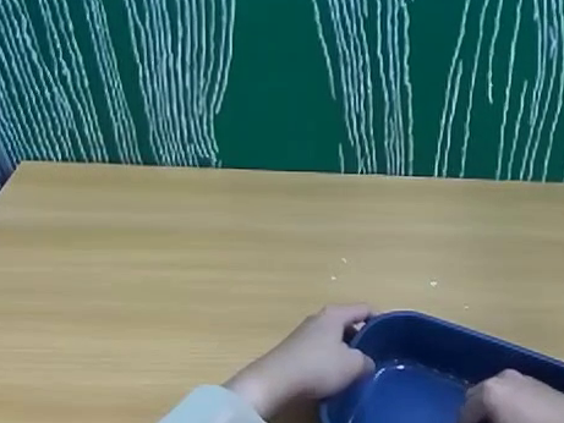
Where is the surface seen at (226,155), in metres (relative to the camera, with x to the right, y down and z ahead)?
(-0.075, -0.076, 0.916)

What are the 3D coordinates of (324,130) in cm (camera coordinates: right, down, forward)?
(5.8, -10.8, 86.7)

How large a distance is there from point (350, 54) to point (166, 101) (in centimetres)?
25.2

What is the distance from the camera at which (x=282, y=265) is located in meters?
0.760

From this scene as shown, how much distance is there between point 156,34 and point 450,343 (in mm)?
512

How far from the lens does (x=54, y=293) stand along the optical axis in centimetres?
74.0

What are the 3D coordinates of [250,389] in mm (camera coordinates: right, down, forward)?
(-24, 136, 492)

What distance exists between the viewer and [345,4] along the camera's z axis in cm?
75.3

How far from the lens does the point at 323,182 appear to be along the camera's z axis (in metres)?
0.877

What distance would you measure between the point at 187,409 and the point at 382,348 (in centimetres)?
20.4

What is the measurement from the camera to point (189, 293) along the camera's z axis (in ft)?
2.393

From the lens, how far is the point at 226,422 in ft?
1.514

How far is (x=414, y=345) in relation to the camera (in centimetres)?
58.6

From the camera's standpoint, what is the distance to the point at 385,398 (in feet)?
1.918

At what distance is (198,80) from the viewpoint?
0.851 meters
